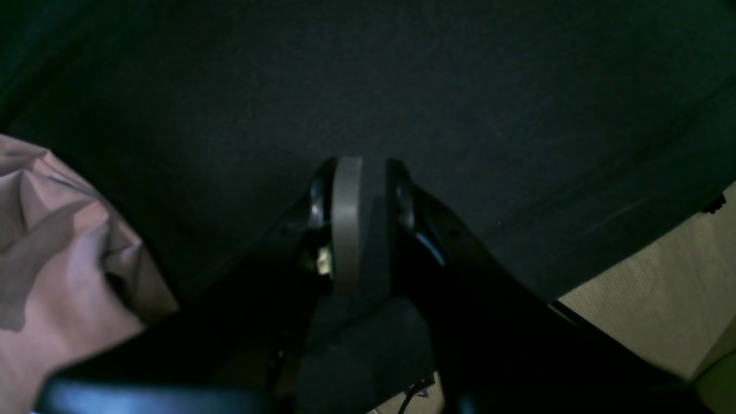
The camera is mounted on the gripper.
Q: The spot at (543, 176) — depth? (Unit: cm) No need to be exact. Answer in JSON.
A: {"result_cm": 19}
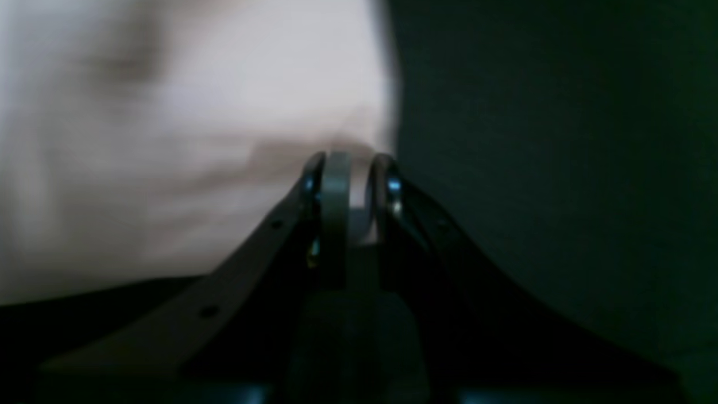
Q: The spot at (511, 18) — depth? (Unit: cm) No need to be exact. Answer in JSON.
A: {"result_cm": 13}
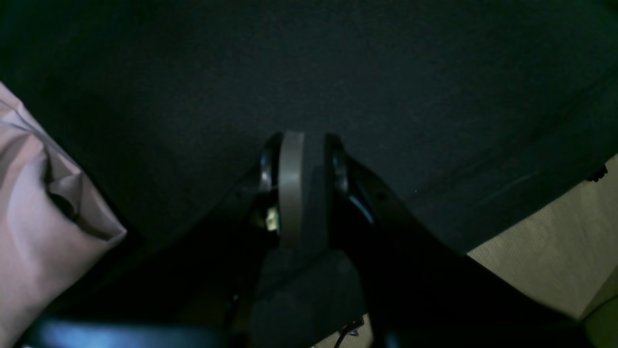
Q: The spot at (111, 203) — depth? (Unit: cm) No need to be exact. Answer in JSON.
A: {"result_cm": 19}
